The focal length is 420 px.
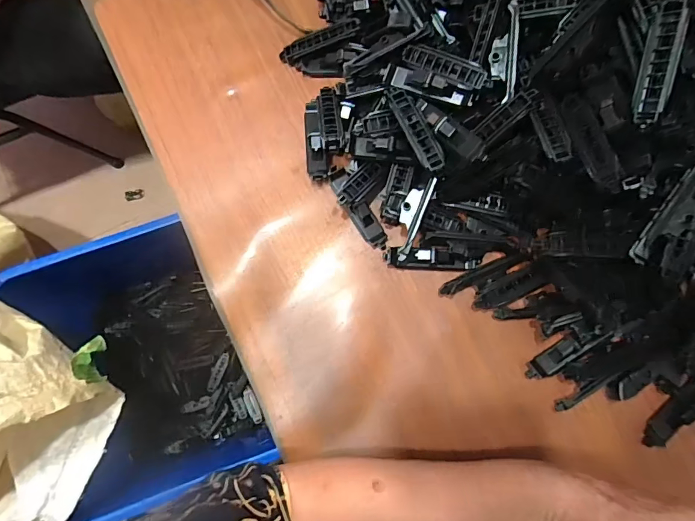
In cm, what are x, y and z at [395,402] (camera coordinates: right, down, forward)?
(3.9, 11.6, 34.3)

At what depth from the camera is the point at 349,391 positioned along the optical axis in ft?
1.132

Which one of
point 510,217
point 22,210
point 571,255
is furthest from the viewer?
point 22,210

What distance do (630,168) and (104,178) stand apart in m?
1.064

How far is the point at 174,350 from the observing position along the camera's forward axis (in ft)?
2.893

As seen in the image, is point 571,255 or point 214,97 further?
point 214,97

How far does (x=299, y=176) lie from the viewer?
0.378 metres

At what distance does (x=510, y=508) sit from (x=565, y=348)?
12.7cm

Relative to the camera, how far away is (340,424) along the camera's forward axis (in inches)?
13.40

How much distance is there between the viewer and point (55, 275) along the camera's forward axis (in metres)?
0.843

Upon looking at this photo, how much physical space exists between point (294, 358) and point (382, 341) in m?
0.075

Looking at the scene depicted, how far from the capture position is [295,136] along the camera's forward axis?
38.2cm

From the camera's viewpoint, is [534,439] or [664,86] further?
[534,439]

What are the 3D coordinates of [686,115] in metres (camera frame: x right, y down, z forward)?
(0.215, -0.092, 0.260)

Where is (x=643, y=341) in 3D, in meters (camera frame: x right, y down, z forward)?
(0.235, 0.064, 0.330)

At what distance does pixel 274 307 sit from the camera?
356 millimetres

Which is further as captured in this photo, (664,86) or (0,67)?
(0,67)

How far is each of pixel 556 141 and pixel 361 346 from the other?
8.63 inches

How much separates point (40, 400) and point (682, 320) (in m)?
0.694

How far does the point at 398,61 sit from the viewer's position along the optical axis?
33.9 cm

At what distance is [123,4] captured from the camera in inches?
16.05

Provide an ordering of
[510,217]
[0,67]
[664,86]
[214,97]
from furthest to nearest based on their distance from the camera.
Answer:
[0,67], [214,97], [510,217], [664,86]

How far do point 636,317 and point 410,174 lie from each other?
0.214m
